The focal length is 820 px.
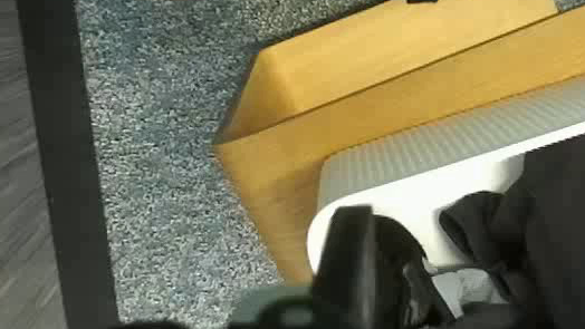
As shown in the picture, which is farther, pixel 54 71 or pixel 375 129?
pixel 54 71

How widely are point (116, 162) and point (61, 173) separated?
0.653ft

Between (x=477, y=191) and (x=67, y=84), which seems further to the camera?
(x=67, y=84)

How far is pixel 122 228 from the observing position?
1.348 metres

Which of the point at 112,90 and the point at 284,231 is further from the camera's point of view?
the point at 112,90

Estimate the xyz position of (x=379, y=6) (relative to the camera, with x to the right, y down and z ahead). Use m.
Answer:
(0.134, -0.246, 1.256)

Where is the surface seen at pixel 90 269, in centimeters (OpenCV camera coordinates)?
(-27.5, 14.5, 122.8)

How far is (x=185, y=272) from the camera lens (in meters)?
1.369

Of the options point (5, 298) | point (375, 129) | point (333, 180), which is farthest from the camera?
point (5, 298)

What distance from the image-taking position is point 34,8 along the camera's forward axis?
106.9 centimetres

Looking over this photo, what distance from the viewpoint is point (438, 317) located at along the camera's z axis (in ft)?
1.814

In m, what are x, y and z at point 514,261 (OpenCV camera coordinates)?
(0.160, 0.071, 0.579)

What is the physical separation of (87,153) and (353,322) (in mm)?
1200

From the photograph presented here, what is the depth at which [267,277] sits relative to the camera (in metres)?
1.375

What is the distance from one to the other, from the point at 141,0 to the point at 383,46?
36.9cm

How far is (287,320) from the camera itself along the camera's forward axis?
11.5 cm

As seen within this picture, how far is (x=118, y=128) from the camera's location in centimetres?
131.4

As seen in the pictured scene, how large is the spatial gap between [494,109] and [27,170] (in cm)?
60.3

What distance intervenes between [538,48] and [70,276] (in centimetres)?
73.8

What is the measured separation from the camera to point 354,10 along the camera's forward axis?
127.5 cm

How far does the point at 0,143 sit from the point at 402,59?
543mm

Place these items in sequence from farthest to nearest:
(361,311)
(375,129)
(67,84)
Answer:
(67,84), (375,129), (361,311)

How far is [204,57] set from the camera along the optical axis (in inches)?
50.89
